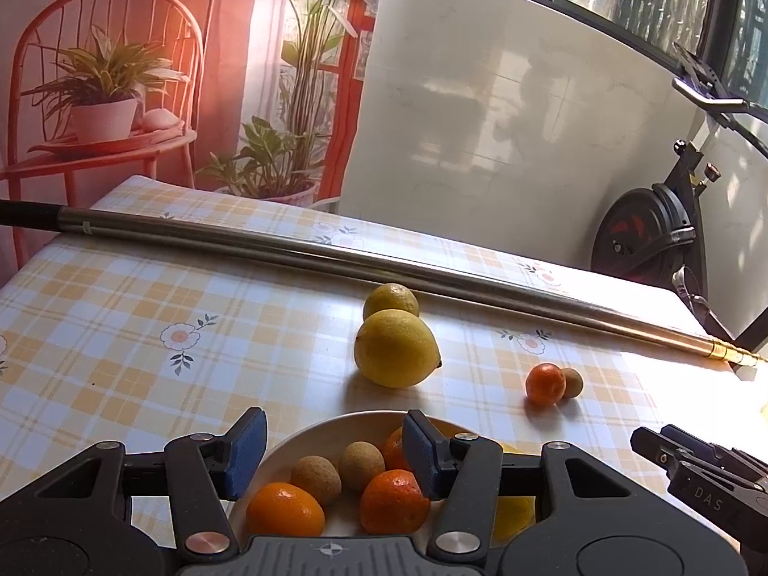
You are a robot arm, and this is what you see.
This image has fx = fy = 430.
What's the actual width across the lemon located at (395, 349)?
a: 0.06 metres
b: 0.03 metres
a
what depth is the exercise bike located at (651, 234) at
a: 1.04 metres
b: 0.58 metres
a
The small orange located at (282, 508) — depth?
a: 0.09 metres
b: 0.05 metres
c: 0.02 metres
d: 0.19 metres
d
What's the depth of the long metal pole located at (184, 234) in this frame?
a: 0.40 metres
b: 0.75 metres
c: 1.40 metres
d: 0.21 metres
a
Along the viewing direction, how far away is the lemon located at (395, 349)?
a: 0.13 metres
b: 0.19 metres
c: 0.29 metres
c
